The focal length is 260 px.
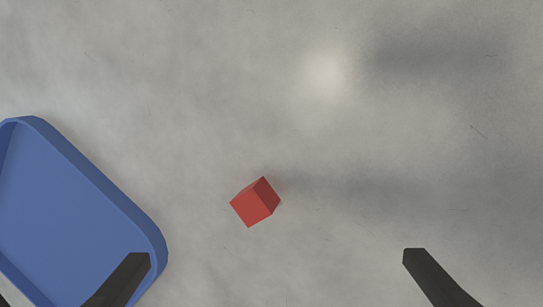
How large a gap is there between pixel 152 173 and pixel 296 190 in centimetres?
16.3

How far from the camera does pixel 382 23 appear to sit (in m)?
0.189

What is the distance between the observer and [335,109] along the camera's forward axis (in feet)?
0.708

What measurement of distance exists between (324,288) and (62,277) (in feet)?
1.316

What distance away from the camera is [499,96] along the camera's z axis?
0.594 feet

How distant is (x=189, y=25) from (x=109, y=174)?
0.658 ft

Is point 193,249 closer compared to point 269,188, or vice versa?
point 269,188

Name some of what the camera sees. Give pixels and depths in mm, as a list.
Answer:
- tray (64, 219): 362 mm
- cube (255, 202): 230 mm

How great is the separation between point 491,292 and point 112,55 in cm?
40.7

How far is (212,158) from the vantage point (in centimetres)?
26.5

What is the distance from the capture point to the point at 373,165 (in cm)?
22.0

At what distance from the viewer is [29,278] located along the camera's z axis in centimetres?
43.5

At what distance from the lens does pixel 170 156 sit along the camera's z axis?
281 millimetres

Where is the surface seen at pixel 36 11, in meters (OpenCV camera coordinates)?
(-0.249, -0.151, 0.280)

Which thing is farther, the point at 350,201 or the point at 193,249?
the point at 193,249

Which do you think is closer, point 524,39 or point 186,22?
point 524,39

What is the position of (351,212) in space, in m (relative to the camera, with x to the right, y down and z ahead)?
(0.072, 0.052, 0.237)

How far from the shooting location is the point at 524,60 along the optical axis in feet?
0.563
